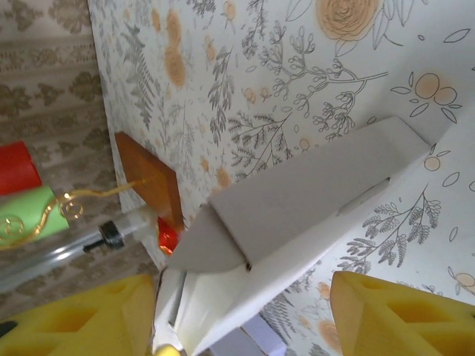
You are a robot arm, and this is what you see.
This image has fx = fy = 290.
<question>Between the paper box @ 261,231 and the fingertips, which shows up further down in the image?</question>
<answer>the fingertips</answer>
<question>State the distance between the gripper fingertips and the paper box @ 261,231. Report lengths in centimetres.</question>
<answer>1.9 cm</answer>
